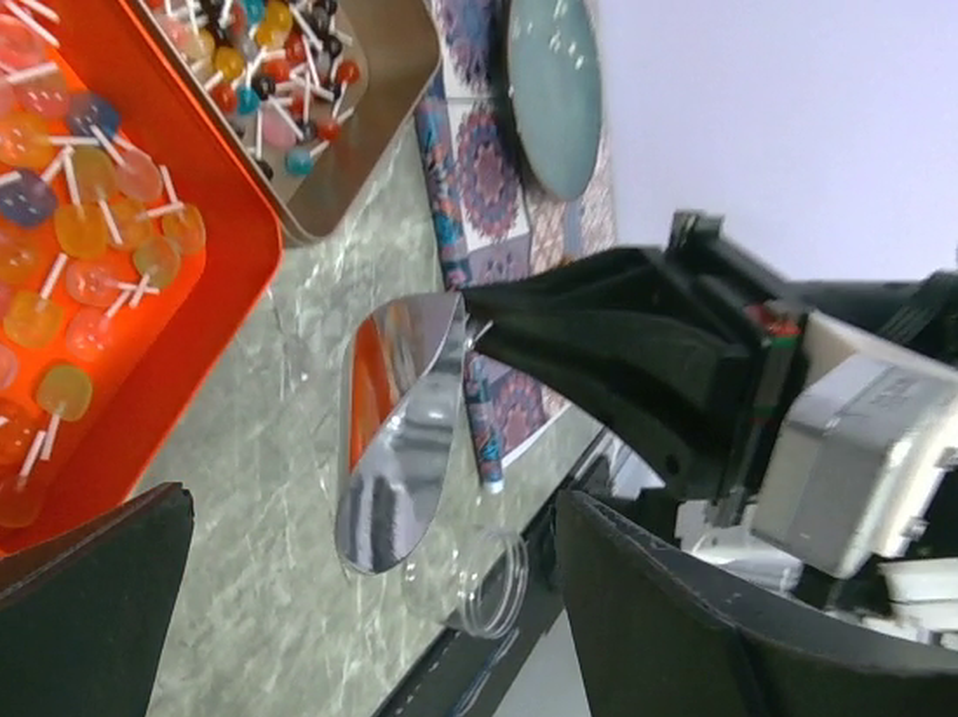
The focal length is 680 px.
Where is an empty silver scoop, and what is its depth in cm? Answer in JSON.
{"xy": [403, 437], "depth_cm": 17.8}
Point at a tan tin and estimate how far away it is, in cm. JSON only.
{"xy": [298, 89], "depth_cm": 38.4}
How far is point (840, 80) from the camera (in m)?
0.704
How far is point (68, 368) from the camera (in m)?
0.289
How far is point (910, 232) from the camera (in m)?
0.727
